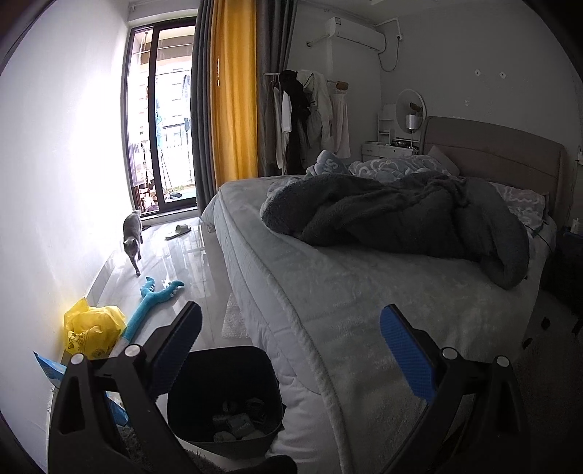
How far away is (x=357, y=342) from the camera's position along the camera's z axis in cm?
25.6

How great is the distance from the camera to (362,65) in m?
2.043

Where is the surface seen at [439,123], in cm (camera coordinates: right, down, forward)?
(149.7, -118.3, 165.2)

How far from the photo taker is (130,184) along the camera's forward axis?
1798mm

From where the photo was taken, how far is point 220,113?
168.8 cm

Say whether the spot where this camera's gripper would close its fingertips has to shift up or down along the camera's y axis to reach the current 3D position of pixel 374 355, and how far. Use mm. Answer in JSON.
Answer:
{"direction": "down", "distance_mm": 104}

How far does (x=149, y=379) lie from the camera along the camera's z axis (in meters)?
0.057

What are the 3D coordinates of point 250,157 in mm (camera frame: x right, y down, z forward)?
(-378, -788, 1977)

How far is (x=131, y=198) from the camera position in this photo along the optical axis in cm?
184.8

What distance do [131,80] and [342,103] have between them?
2221 mm

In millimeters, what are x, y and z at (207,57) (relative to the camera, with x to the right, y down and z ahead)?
(-737, -1624, 1378)

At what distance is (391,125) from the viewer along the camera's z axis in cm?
228.5

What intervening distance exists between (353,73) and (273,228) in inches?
102.02

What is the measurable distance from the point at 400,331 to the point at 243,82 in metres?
2.210

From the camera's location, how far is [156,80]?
1.529 m

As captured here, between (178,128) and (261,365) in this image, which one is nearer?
(261,365)

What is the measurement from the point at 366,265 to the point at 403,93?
8.744 ft

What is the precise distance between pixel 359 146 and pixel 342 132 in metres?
0.517

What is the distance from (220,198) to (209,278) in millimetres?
437

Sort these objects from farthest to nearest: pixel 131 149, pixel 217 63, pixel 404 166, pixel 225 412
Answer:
pixel 131 149
pixel 217 63
pixel 404 166
pixel 225 412

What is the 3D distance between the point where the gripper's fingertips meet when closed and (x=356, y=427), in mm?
181

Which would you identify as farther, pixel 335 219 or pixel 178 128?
pixel 178 128

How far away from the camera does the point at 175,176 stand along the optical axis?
2.085 meters

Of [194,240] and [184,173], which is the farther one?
[184,173]

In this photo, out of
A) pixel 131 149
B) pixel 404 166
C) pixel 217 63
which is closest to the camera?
pixel 404 166

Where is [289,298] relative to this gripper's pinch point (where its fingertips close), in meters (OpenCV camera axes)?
(-0.001, 0.058, 0.228)

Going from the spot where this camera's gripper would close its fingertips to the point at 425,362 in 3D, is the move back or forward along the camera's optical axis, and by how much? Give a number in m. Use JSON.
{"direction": "back", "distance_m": 0.068}
